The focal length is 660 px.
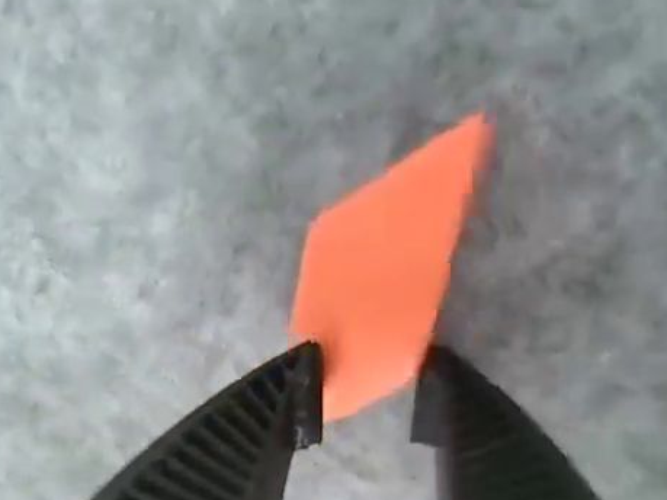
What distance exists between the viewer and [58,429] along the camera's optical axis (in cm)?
14.9

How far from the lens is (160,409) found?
0.139 m

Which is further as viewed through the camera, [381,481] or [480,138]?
[381,481]

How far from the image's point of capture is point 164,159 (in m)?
0.124

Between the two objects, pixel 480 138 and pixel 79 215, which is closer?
pixel 480 138

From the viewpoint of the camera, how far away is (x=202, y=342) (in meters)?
0.132

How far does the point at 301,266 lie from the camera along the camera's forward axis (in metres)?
0.121

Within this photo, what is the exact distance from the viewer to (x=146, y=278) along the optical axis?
0.132 m

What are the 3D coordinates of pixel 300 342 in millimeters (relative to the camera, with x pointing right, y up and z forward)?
(-6, -17, 123)

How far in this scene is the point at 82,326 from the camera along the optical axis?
139mm

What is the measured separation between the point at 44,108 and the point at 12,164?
14 mm

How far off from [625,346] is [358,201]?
5.1cm

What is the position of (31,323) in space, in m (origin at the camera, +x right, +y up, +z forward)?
(-0.064, -0.016, 0.143)

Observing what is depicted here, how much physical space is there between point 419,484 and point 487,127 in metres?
0.069

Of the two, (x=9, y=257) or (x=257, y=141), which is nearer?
(x=257, y=141)

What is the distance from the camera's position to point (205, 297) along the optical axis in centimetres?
12.9

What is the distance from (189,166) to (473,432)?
0.068m

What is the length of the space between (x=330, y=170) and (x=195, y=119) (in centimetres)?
2.7

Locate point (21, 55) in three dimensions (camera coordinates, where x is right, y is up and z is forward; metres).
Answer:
(-0.059, 0.036, 0.126)

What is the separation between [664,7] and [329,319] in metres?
0.071

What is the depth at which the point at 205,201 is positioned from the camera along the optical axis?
0.406 ft
